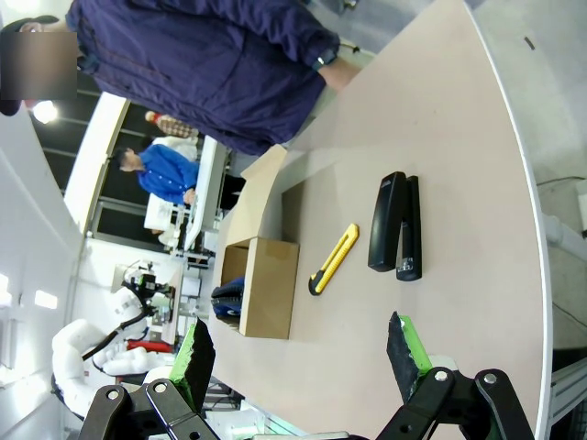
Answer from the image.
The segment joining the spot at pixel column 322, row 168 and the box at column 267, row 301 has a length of 0.26 m.
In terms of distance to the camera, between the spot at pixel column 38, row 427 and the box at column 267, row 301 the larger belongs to the spot at pixel column 38, row 427.
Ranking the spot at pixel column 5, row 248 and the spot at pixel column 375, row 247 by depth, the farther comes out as the spot at pixel column 5, row 248.
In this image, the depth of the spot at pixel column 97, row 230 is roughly 5.63 m.
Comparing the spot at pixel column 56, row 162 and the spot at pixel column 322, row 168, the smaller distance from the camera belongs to the spot at pixel column 322, row 168.
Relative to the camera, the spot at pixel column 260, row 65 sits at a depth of 0.67 m.
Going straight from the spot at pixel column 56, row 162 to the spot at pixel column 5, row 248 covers 3.79 m.
